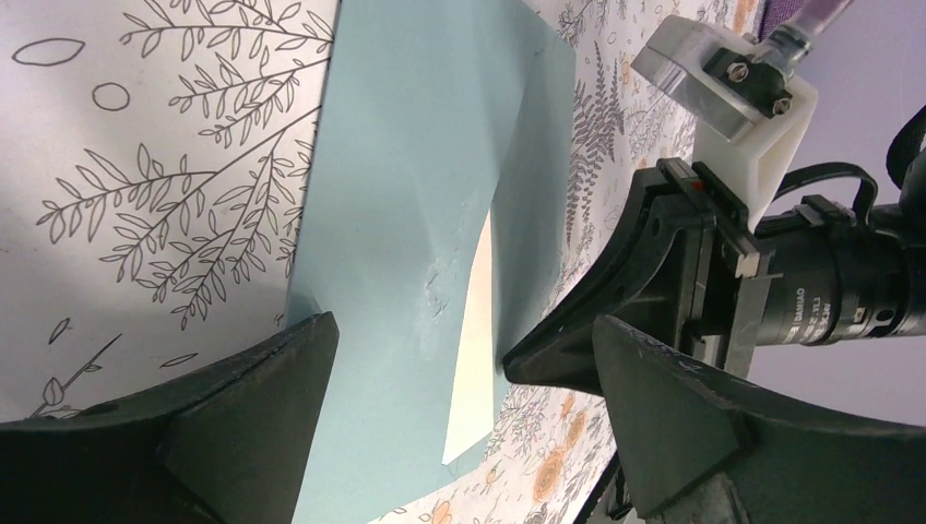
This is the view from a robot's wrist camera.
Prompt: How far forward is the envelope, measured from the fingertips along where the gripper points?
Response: 62 millimeters.

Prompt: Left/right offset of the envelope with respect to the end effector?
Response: 7 millimeters to the left.

